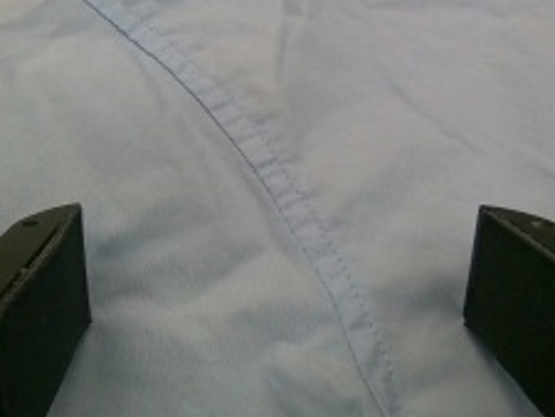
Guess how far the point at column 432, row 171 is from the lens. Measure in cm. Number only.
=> 12.1
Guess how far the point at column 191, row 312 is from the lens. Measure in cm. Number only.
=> 10.3
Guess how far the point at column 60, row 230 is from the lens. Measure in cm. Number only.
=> 8.1
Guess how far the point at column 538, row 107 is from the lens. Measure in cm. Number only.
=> 13.1
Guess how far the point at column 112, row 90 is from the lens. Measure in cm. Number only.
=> 12.9
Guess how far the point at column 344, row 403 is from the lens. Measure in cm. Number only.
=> 9.6
